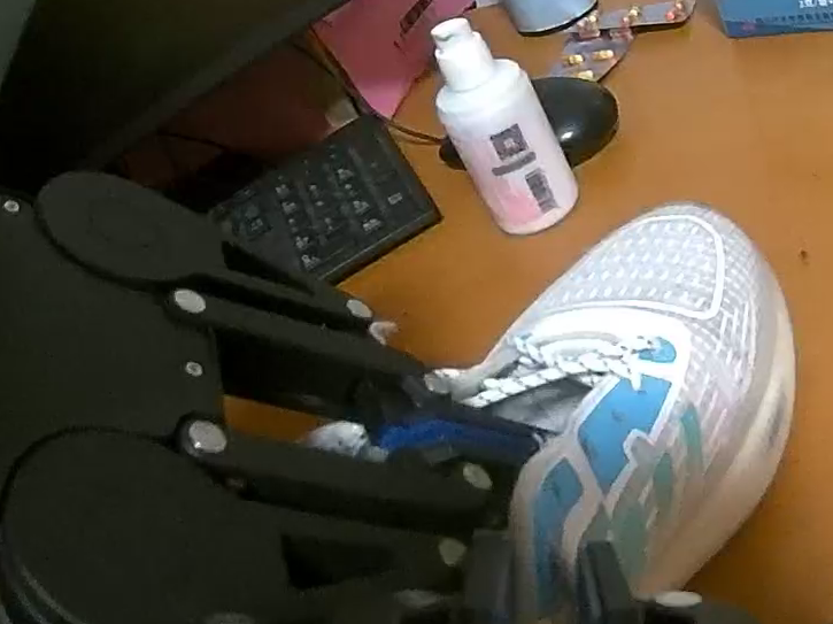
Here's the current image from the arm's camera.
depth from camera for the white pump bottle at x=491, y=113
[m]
0.378 metres
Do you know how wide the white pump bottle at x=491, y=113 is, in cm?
4.3 centimetres
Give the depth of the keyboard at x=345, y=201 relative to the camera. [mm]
482 millimetres
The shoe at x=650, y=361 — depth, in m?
0.238 metres
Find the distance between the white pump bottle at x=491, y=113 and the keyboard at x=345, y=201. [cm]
14.0 centimetres
